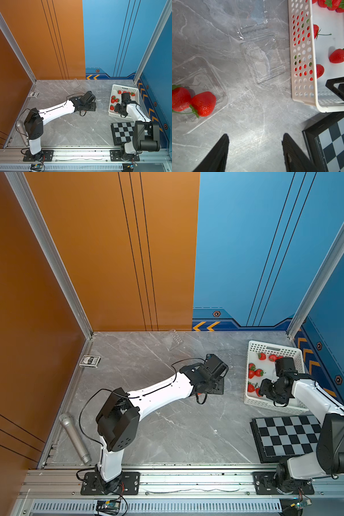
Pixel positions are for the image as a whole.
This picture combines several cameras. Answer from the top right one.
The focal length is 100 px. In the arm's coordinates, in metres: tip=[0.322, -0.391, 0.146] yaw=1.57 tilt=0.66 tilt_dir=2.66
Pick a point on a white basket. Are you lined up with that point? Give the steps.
White basket: at (302, 58)
Going straight down, the gripper lands at: (237, 114)
Error right in the image: about 0.137 m
Error up in the image: about 0.116 m
Image right, in the arm's axes = (cos(yaw), sin(yaw)) = (cos(1.57), sin(1.57)) = (0.001, 1.000)
Image up, in the arm's axes = (-sin(yaw), cos(yaw)) = (-1.000, 0.001)
Move = error right * image right + error up * image up = 0.137 * (0.001, 1.000) + 0.116 * (-1.000, 0.001) = (-0.116, 0.137) m
Goal = tip + move = (0.322, -0.391) + (-0.116, 0.137) = (0.206, -0.254) m
Distance to move = sqrt((-0.116)^2 + 0.137^2) = 0.180 m
Lined up (within 0.02 m)? 0.180 >= 0.02, so no
